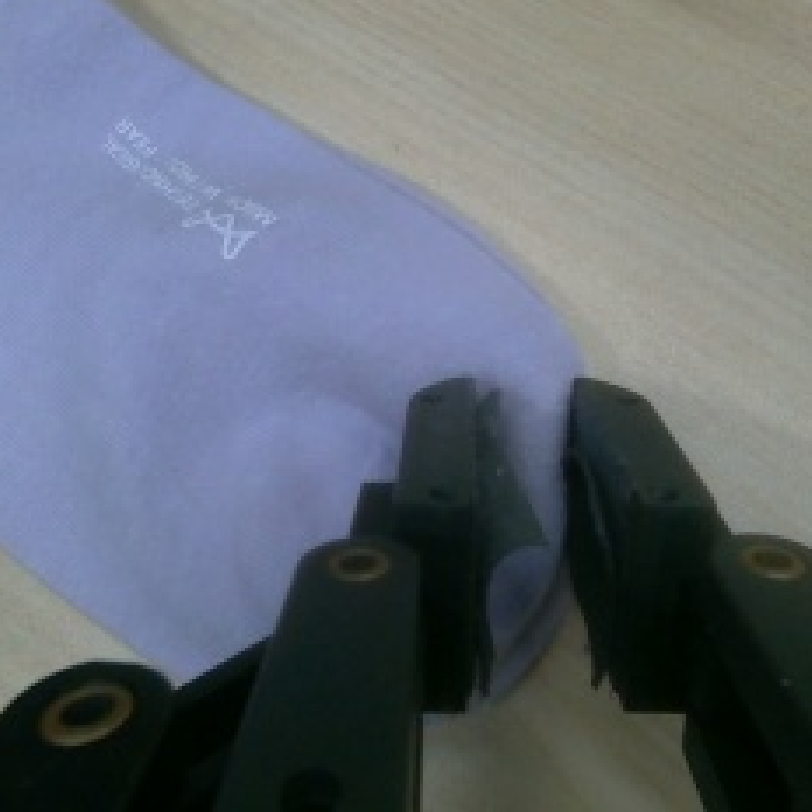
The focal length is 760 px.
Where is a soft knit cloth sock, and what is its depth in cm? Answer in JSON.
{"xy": [127, 306], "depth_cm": 11.2}
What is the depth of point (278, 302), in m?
0.10
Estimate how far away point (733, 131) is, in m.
0.12
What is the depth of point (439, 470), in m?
0.08
